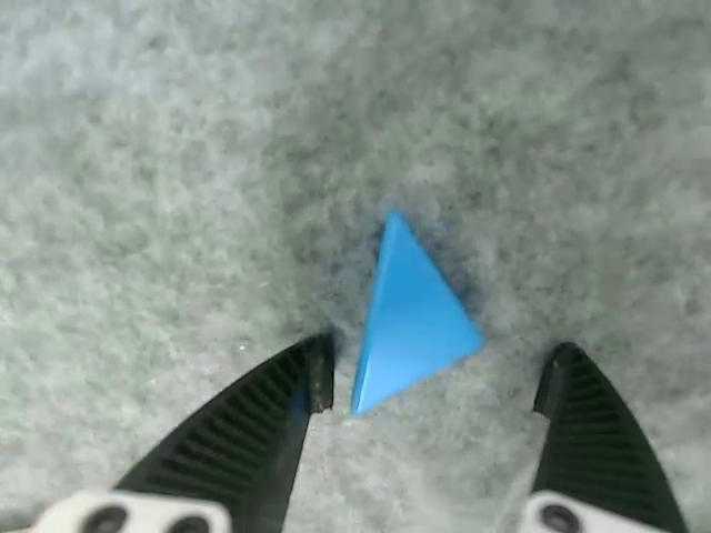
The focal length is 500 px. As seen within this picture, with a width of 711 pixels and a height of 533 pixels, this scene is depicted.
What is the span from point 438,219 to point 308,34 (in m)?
0.04

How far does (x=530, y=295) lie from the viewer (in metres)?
0.11

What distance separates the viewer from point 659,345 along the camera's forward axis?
113 mm

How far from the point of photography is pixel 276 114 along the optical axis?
99 mm

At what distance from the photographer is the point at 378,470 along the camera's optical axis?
13.1 centimetres

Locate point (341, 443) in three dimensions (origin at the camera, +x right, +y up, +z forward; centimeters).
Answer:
(-0.7, -4.5, 12.8)

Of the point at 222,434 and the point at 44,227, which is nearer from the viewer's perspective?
the point at 222,434

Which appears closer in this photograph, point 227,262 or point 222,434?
point 222,434

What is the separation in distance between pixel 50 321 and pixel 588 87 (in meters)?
0.13

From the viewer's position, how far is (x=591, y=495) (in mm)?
79

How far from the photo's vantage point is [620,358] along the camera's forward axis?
0.12 metres

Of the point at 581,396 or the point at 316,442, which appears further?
the point at 316,442

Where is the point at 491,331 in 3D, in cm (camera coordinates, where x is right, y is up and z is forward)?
(2.8, -1.5, 11.4)

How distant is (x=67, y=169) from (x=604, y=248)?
0.373ft

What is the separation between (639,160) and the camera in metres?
0.10

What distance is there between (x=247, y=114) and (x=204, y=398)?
0.229ft

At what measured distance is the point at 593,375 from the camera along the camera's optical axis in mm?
104

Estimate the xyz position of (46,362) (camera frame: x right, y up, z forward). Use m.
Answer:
(-0.079, -0.024, 0.124)

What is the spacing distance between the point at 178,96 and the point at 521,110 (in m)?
0.07

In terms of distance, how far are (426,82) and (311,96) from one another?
22 millimetres

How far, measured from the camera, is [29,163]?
10.6 centimetres
